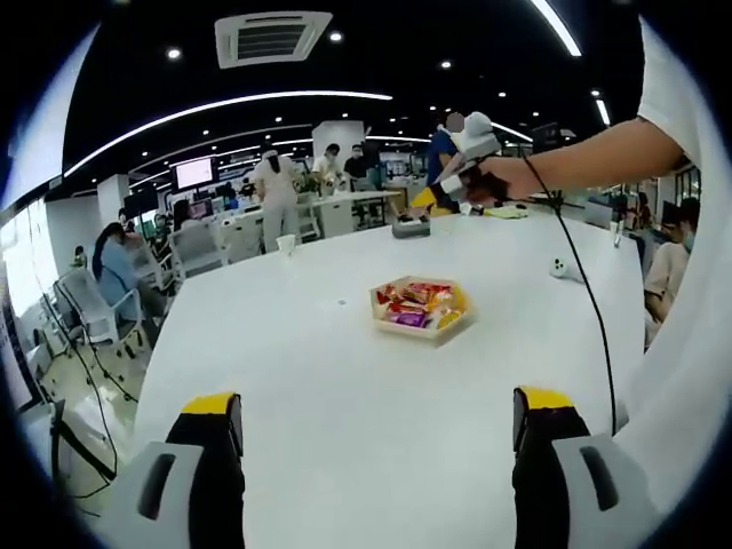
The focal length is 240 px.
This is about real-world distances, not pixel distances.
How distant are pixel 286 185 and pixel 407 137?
14.634 ft

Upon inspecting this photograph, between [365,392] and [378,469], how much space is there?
0.386ft

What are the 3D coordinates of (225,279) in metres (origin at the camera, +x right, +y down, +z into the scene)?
(-0.517, -0.006, 0.742)

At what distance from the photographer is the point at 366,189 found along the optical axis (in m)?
4.04

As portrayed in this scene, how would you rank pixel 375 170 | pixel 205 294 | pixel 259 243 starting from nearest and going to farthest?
pixel 205 294 < pixel 259 243 < pixel 375 170

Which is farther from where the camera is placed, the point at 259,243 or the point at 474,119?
the point at 259,243

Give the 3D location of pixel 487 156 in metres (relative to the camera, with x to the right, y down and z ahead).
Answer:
(0.177, -0.193, 0.308)

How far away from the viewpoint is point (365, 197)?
3.02 meters

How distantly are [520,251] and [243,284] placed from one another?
0.97 metres

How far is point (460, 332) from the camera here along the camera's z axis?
40.9 centimetres

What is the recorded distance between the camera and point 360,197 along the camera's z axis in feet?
9.86

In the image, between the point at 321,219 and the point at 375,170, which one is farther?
the point at 375,170

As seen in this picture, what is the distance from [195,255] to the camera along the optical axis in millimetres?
1631

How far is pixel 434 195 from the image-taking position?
1.183 ft

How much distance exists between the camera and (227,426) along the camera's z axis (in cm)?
6.7

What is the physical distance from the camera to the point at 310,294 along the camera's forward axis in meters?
0.59

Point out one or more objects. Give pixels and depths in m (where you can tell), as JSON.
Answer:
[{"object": "wide white table", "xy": [343, 389], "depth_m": 0.317}, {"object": "shallow six-sided tray", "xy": [421, 309]}]

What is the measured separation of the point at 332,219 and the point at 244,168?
4.19m
